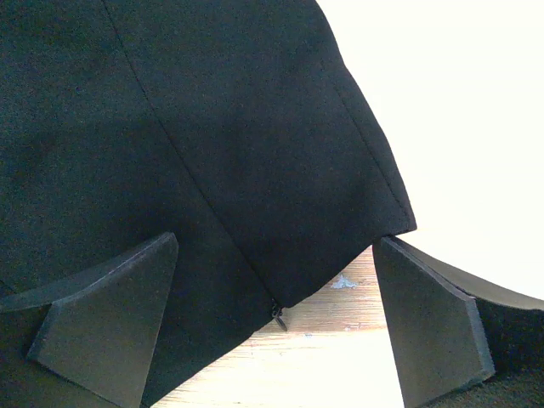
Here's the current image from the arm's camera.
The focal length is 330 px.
Find the distance between pixel (57, 315) and the camera. Tell me briefly. The depth is 2.7 inches.
Out of pixel (375, 76) and pixel (472, 241), which one is the farther away? Tell me briefly. Pixel (375, 76), it's more distant.
What distance separates pixel (350, 120) from the camera? Tell me briefly. Pixel (350, 120) sits about 6.9 inches away.
Which has the lower depth value, pixel (334, 31) or pixel (450, 308)? Tell me briefly. Pixel (450, 308), I think.
